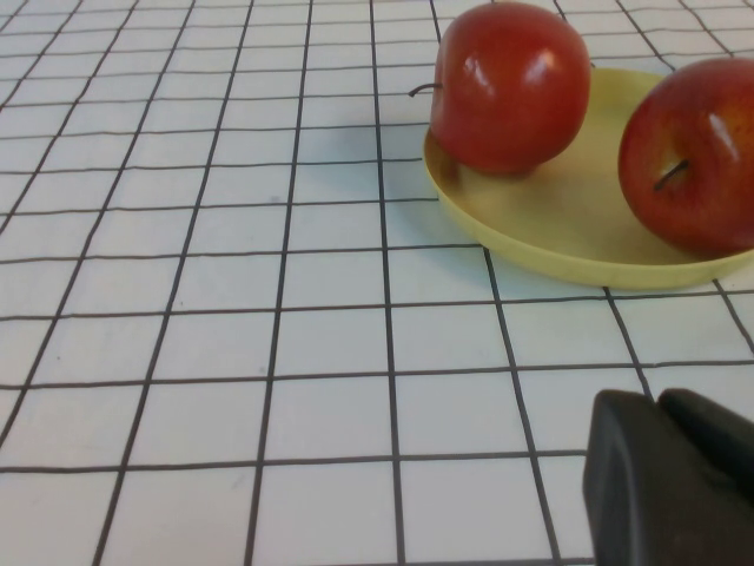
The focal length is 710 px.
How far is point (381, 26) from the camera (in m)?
0.540
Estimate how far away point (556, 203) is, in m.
0.361
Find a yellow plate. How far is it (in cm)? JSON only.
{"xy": [563, 223], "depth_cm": 35.0}
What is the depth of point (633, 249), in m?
0.333
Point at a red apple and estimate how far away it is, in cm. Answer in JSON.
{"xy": [687, 144], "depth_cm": 28.7}
